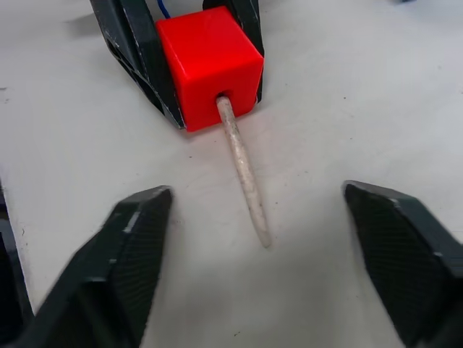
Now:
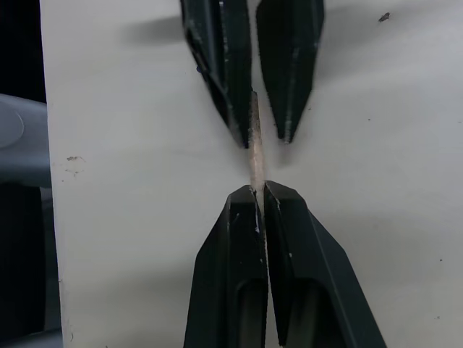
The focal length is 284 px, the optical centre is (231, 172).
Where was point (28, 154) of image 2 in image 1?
out of view
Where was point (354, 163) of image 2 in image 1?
[295, 83]
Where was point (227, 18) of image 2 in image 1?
moved
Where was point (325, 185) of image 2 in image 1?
[275, 105]
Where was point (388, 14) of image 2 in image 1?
out of view
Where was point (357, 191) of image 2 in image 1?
[303, 103]
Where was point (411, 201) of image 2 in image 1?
[350, 101]
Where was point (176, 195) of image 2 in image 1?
[143, 147]
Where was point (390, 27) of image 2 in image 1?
out of view
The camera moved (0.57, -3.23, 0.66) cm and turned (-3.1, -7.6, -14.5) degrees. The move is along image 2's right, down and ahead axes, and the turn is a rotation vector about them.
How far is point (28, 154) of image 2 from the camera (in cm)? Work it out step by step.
In image 1: out of view, so can't triangulate
Estimated depth ≈ 29.7 cm
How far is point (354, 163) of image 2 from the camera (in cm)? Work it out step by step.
In image 1: (295, 83)
Lens distortion: small
Without the rotation = (295, 83) rotated by (3.1, 7.6, 14.5) degrees = (361, 87)
Disparity in y = 87 - 163 = -76 px
Pixels from centre = 87 - 172 = -85 px
Depth = (focal length · move down - pixels from centre · move ahead) / disparity = (284 · (-3.23) - (-85) · 0.66) / (-76) = (-917.32 - (-56.1)) / (-76) = -861.22 / (-76) = 11.3 cm
